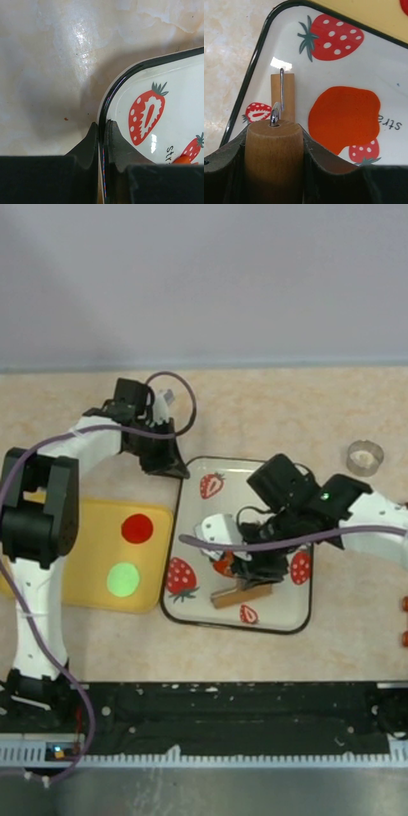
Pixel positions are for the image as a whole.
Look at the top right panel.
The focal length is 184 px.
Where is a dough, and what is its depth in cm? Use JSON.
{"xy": [344, 117], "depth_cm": 26.2}
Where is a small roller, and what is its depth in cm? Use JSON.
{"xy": [282, 95], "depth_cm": 24.0}
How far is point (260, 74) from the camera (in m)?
0.253
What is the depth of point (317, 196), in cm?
6.7
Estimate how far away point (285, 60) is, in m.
0.251
